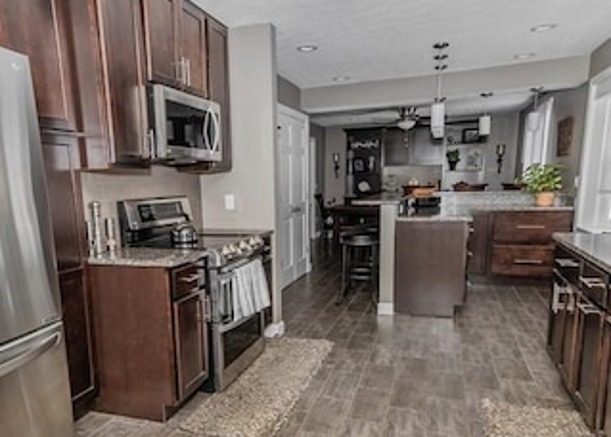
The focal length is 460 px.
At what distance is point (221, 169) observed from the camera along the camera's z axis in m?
3.67

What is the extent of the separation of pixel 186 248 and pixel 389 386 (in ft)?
5.21

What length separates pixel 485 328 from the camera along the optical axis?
13.5 feet

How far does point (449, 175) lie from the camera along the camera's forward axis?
31.0 feet

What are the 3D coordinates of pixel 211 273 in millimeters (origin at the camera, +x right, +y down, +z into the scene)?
(-576, 342, 2703)

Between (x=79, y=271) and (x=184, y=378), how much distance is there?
83 cm

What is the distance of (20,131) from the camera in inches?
67.0

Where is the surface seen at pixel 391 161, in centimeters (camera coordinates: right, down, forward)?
(169, -107, 959)

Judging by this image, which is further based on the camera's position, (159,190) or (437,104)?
(437,104)

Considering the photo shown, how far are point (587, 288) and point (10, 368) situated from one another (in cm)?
264

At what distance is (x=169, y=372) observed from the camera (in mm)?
2388

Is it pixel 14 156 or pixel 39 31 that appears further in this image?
pixel 39 31

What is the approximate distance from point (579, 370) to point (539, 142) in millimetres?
5128

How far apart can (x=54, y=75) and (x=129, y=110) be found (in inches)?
15.6

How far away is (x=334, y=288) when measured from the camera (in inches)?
217

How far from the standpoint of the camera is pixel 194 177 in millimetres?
3827

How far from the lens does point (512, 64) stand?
17.6 feet

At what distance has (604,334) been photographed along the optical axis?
2.13 m

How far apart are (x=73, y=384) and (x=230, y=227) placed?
1.85m

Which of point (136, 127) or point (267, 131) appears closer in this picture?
point (136, 127)

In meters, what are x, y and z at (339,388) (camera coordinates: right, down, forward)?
(0.21, 1.11, 2.90)

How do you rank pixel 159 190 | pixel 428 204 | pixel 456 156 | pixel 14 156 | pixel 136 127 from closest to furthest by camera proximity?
pixel 14 156 → pixel 136 127 → pixel 159 190 → pixel 428 204 → pixel 456 156

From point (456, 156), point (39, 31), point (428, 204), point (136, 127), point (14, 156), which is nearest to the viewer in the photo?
point (14, 156)
